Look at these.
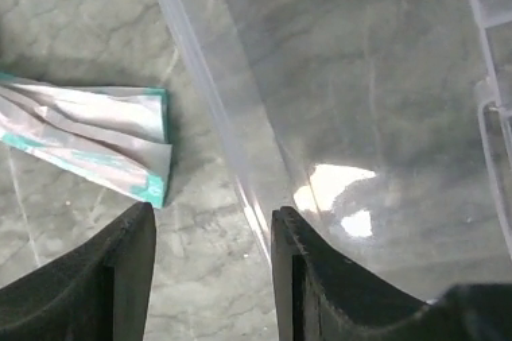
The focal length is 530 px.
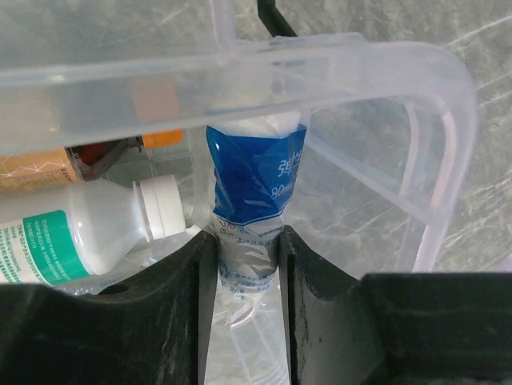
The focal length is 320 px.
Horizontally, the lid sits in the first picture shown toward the right.
